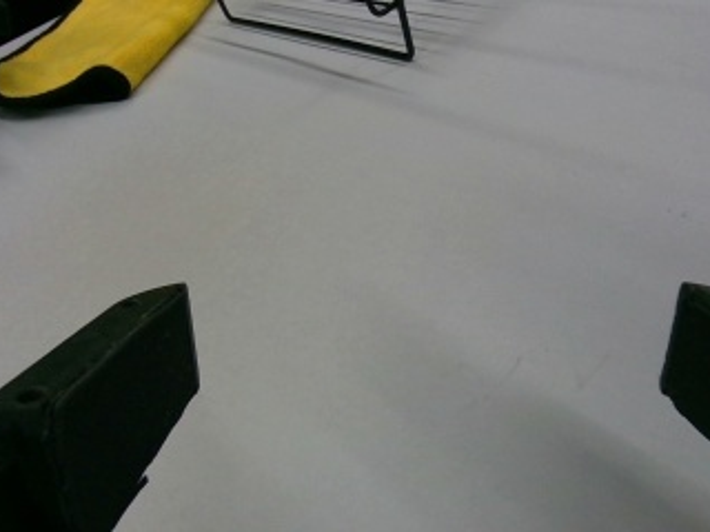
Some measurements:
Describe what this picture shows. Two dark gripper fingers reach over a mostly empty white surface, with a yellow and black fabric-like item and part of a black wire frame near the top edge.
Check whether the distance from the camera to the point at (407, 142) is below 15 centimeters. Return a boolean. False
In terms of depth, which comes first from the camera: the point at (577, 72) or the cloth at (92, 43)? The point at (577, 72).
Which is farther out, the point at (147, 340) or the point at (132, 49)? The point at (132, 49).
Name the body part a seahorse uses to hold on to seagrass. A seahorse uses its tail to hold on to seagrass.
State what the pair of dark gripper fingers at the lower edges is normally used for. They are used to grasp and hold objects.
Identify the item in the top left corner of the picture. It is a yellow, cloth-like item with a black underside and a curled edge.
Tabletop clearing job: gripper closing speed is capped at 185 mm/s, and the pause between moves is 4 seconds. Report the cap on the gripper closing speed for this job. The gripper closing speed is capped at 185 mm/s.
